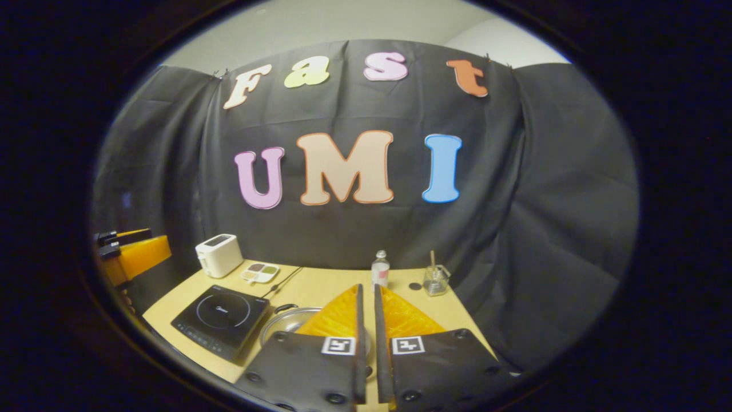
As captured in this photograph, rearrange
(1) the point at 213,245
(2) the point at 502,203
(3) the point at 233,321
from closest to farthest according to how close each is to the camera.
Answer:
(3) the point at 233,321 < (1) the point at 213,245 < (2) the point at 502,203

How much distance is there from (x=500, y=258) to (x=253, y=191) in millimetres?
1257

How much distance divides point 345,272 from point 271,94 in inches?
39.53

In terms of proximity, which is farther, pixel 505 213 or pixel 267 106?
pixel 505 213

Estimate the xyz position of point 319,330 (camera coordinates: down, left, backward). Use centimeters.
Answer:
(7.3, 2.5, -7.7)

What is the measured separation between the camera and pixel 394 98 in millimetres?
620

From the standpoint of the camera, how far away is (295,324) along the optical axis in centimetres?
40.6

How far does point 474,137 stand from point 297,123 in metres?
0.76

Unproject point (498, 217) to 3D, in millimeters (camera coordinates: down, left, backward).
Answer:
(37, -637, -721)

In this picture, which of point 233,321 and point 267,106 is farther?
point 267,106

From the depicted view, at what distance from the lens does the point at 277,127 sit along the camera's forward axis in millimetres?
645

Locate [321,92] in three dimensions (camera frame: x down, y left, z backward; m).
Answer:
(-0.567, 0.191, -0.613)

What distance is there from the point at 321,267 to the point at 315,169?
1.613 ft

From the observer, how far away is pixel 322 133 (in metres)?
0.66

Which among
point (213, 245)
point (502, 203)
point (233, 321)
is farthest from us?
point (502, 203)

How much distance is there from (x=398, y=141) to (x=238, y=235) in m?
0.89

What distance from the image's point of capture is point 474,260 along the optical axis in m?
0.81

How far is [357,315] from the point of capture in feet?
0.31

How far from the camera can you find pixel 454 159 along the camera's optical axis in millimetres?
667

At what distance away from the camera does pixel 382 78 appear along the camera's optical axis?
0.60 m

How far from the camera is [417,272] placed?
0.76 metres

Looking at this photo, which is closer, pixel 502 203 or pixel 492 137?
pixel 492 137

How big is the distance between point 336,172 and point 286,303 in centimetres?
58.6
